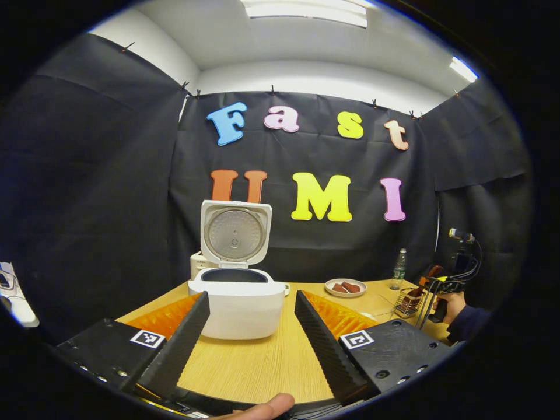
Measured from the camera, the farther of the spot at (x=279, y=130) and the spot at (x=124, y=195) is the spot at (x=279, y=130).
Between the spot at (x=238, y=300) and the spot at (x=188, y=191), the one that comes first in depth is the spot at (x=238, y=300).
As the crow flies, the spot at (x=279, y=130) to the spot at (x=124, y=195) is 90.7 cm.
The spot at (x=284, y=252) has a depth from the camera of 93.4 cm.
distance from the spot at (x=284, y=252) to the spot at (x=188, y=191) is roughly 63.4 cm
